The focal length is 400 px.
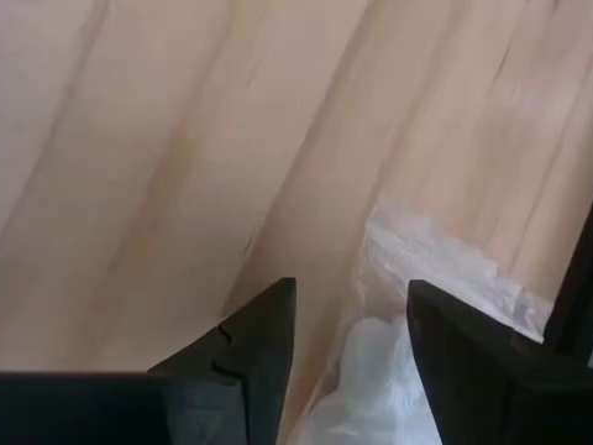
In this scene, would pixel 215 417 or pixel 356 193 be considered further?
pixel 356 193

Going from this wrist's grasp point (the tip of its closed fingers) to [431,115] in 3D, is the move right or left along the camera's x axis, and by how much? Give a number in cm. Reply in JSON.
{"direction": "right", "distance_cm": 2.6}

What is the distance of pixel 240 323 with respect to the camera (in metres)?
0.077

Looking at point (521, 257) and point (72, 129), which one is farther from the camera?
point (521, 257)

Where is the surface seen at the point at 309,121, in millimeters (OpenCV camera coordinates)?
(4, -28, 111)

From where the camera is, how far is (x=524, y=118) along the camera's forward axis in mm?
142

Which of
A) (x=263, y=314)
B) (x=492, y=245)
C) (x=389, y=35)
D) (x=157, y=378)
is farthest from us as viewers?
(x=492, y=245)

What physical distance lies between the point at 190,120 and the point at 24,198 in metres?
0.039

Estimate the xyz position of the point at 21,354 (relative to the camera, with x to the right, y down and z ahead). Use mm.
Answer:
(-60, 29, 90)

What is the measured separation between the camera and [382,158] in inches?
4.76

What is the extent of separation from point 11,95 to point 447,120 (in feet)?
0.383

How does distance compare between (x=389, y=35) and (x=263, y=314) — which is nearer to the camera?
(x=263, y=314)

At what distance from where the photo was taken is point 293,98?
108mm

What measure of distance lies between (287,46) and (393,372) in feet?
0.325

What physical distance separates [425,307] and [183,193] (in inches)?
2.49

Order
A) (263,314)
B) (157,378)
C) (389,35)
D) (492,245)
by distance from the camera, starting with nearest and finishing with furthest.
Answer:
(157,378) < (263,314) < (389,35) < (492,245)

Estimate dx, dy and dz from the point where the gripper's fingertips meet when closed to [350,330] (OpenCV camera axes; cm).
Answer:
(-0.1, 1.3, 1.2)

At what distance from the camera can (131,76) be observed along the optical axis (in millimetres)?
93

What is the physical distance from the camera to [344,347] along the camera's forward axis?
11.9 centimetres

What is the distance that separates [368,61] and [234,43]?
0.040m

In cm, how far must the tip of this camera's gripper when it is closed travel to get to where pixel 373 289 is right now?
1.7

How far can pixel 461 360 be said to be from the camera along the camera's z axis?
71 millimetres

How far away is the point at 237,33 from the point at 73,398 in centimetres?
9.0

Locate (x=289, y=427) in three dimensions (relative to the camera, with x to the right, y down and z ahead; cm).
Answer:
(-0.2, 5.9, 11.6)

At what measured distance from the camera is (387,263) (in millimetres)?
125

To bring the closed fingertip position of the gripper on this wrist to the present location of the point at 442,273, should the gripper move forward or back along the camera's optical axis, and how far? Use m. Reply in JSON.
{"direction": "forward", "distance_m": 0.025}

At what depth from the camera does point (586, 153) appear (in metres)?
0.158
